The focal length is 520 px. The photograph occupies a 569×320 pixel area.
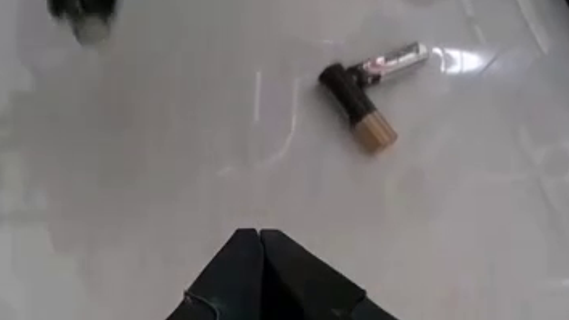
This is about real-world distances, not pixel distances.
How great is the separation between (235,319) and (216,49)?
0.702 ft

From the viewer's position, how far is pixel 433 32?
12.78 inches

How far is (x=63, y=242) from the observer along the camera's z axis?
195 mm

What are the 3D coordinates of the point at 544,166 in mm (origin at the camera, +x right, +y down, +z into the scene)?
(137, 4, 302)

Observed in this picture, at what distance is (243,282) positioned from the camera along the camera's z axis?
0.260 feet

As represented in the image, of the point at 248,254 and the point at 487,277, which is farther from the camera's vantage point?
the point at 487,277

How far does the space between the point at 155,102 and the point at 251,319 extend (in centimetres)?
18.6

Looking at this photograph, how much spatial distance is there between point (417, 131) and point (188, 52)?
125mm

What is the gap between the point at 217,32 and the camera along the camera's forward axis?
0.270m

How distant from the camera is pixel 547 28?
0.362m

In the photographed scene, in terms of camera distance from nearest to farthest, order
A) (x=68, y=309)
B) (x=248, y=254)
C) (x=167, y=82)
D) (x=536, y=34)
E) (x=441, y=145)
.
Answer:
(x=248, y=254) → (x=68, y=309) → (x=167, y=82) → (x=441, y=145) → (x=536, y=34)

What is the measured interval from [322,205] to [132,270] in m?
0.091

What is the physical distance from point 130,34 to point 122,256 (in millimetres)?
113

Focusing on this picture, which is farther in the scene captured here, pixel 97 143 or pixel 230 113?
pixel 230 113

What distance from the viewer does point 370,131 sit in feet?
0.853

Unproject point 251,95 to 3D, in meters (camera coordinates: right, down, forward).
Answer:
(-0.017, -0.032, 0.259)

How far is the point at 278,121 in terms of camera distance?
0.257 m

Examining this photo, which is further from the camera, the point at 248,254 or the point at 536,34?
the point at 536,34

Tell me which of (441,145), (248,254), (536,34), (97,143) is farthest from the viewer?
(536,34)

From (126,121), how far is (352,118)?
10.9 centimetres

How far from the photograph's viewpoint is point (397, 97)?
11.46 inches

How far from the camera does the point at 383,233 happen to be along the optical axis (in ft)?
0.813

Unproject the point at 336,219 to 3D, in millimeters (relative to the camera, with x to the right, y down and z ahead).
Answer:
(23, 27, 243)
